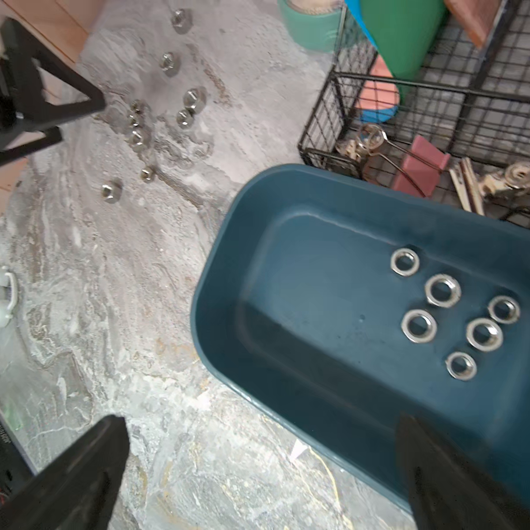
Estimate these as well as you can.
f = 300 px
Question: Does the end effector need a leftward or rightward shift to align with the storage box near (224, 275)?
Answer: Left for the storage box near (224, 275).

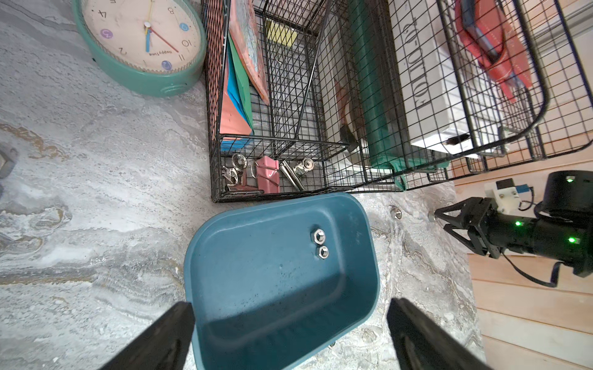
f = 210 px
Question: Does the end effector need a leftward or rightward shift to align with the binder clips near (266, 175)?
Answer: Left for the binder clips near (266, 175).

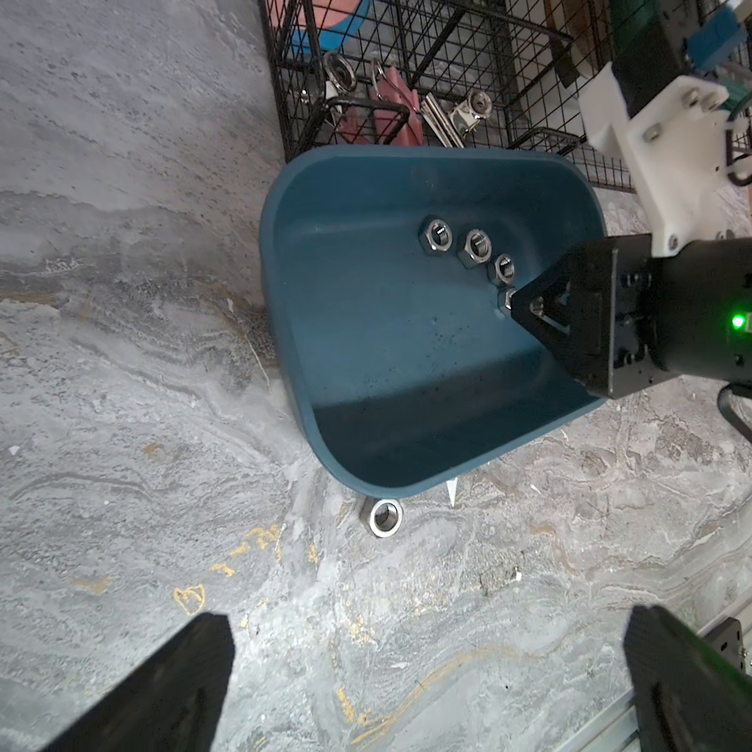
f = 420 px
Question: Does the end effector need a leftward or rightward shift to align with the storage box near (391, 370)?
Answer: Left for the storage box near (391, 370).

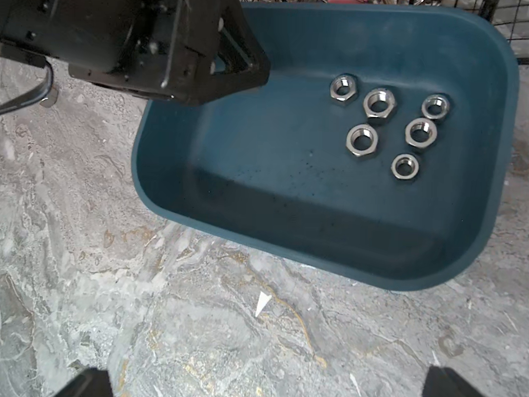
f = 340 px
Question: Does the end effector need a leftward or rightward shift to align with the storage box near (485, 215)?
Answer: Right for the storage box near (485, 215).

